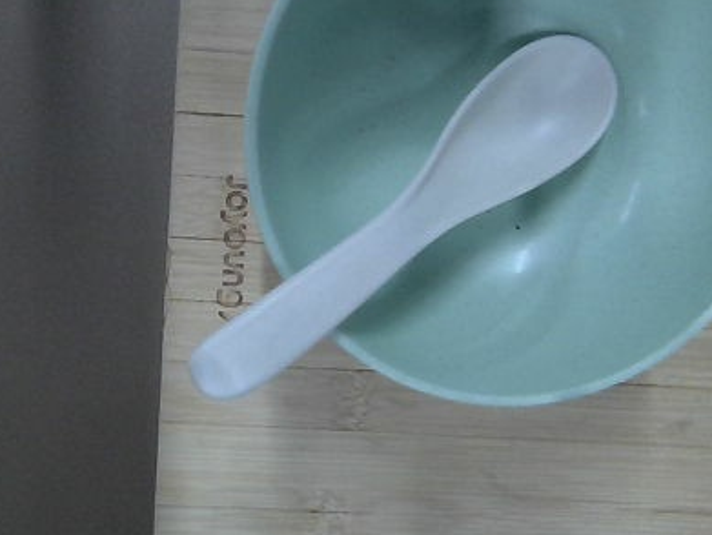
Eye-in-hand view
the wooden board at [485, 512] camera range - 32 centimeters.
the mint bowl at [683, 182] camera range - 24 centimeters.
pixel [155, 73] camera range - 31 centimeters.
